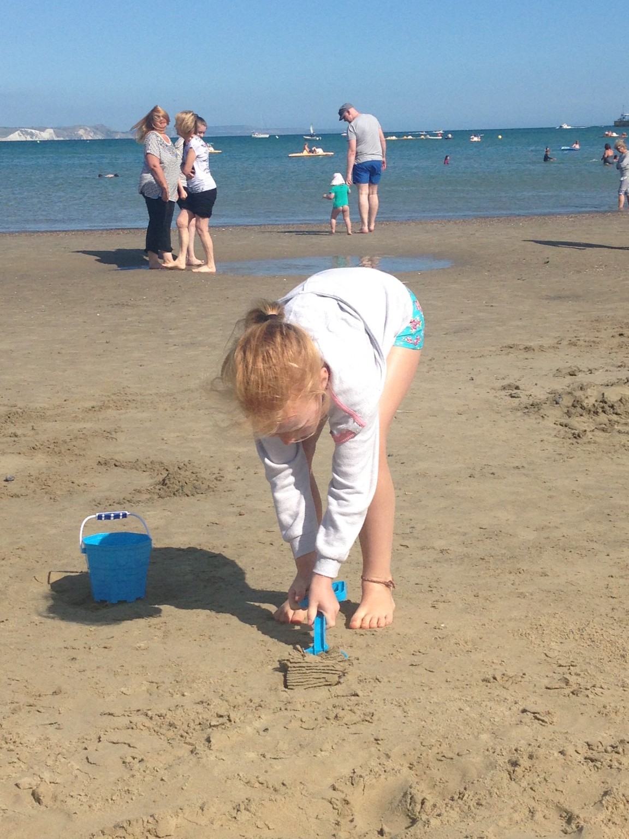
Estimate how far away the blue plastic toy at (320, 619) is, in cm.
301.0
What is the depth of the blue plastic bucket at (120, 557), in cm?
345.5
